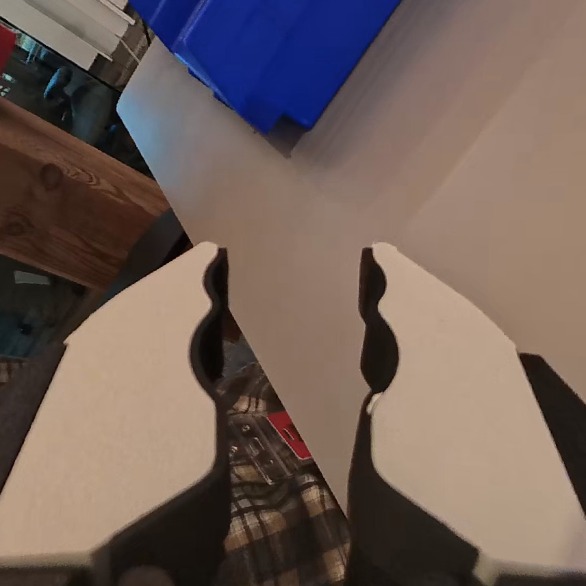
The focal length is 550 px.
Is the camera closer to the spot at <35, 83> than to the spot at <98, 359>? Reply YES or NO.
NO
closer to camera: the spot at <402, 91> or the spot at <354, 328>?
the spot at <354, 328>
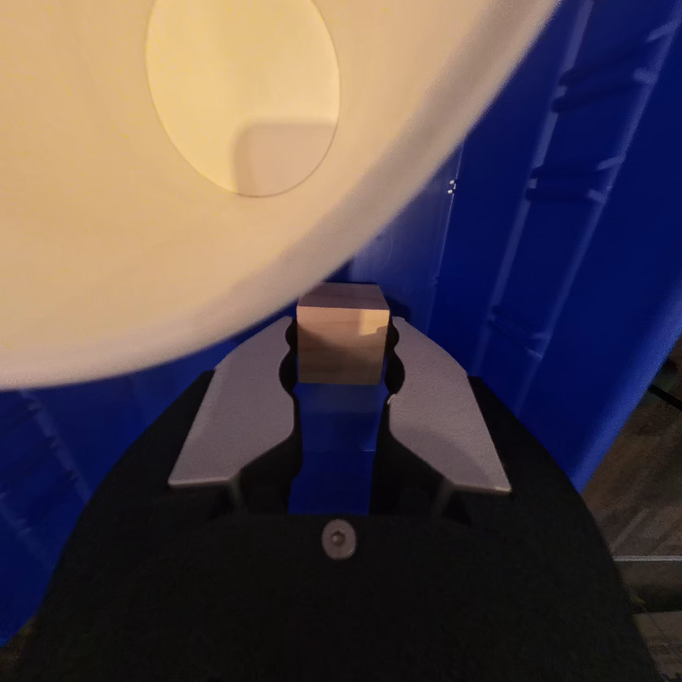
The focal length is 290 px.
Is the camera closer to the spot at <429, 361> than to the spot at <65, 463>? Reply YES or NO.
YES
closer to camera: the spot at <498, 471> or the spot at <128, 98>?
the spot at <498, 471>
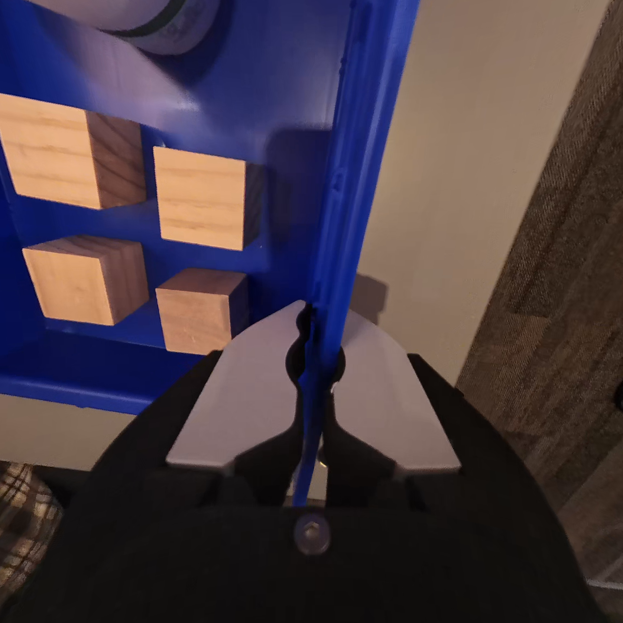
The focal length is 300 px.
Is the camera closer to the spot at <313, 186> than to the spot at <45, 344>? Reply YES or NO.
YES
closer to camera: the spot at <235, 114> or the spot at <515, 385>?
the spot at <235, 114>
